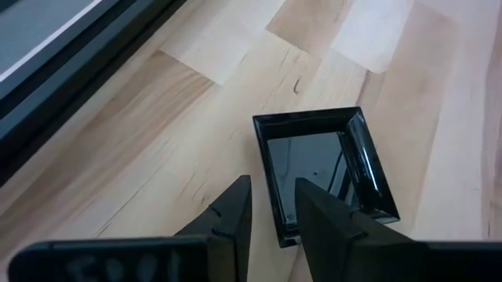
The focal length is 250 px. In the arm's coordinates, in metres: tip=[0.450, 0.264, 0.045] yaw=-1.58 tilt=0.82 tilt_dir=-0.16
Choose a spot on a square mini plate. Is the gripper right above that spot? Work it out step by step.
Square mini plate: pixel (316, 143)
Going straight down, the gripper lands at: (273, 190)
Error right in the image ≈ 0.028 m
Error up in the image ≈ 0.029 m
Image right, in the arm's axes = (cos(yaw), sin(yaw)) = (cos(-1.58), sin(-1.58)) = (-0.009, -1.000)
Image up, in the arm's axes = (-sin(yaw), cos(yaw)) = (1.000, -0.009)
Move = error right × image right + error up × image up = 0.028 × (-0.009, -1.000) + 0.029 × (1.000, -0.009) = (0.029, -0.028) m
Target = tip + move = (0.450, 0.264) + (0.029, -0.028) = (0.479, 0.236) m
Length of the move = √(0.029² + (-0.028)²) = 0.040 m
Lined up (within 0.02 m)? 0.040 ≥ 0.02, so no
